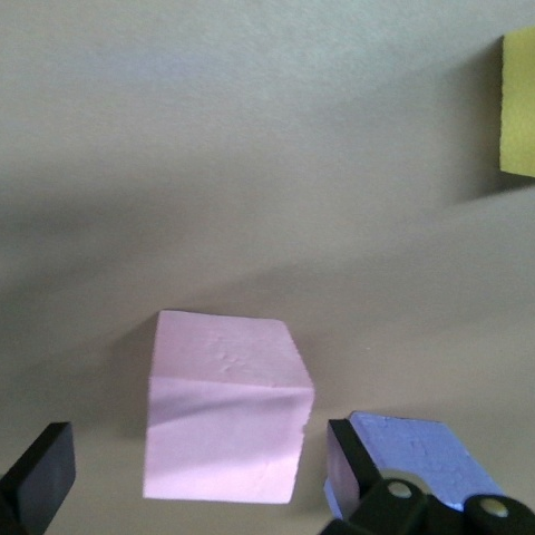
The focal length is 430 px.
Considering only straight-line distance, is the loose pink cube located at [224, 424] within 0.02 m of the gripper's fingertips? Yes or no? Yes
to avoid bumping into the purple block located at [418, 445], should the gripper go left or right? Left
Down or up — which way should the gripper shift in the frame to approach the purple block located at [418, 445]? Down
